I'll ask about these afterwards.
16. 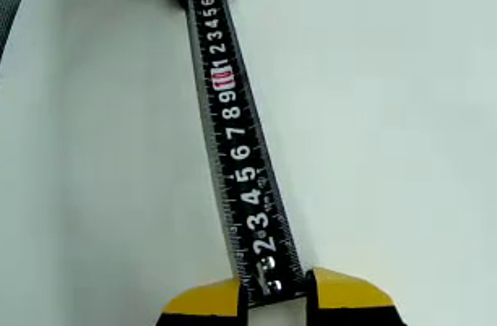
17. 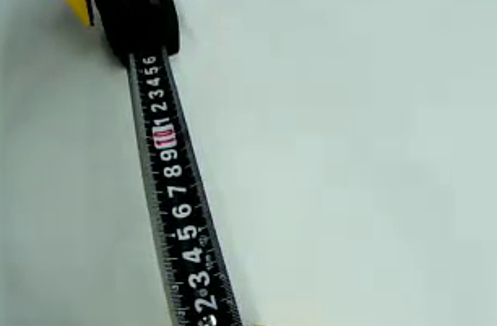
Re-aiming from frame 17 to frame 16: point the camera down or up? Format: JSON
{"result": "down"}

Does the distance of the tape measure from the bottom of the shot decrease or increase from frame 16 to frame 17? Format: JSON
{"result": "decrease"}

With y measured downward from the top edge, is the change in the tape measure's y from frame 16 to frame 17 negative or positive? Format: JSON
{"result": "positive"}

